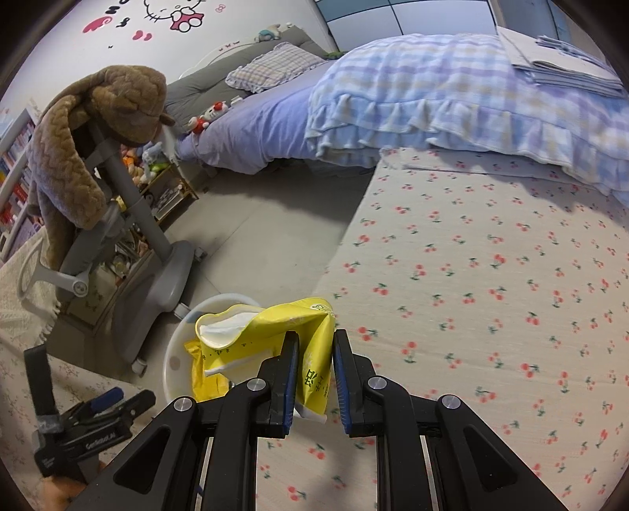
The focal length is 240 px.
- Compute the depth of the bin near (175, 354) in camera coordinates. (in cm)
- 29.1 centimeters from the camera.
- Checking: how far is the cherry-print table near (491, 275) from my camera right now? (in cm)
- About 18.5 centimeters from the camera.
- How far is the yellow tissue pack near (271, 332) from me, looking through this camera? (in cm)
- 11.2 centimeters from the camera.
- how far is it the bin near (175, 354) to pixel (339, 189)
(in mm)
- It comes to 782 millimeters.
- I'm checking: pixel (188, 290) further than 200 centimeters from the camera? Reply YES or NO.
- NO.
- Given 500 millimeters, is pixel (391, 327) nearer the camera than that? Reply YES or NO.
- YES.
